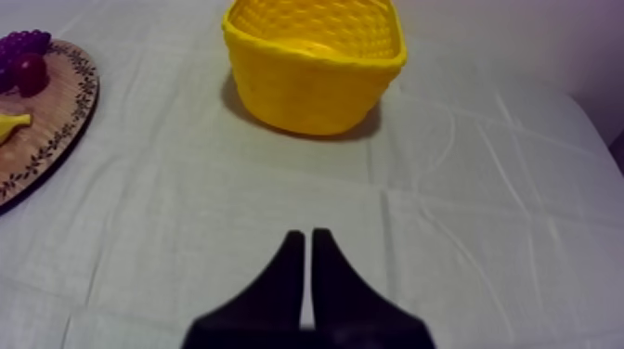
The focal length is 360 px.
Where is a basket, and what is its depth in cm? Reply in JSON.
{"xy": [316, 66], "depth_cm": 29.1}
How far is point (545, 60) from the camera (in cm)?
63.8
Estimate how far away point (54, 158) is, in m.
0.27
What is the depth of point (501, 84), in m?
0.59
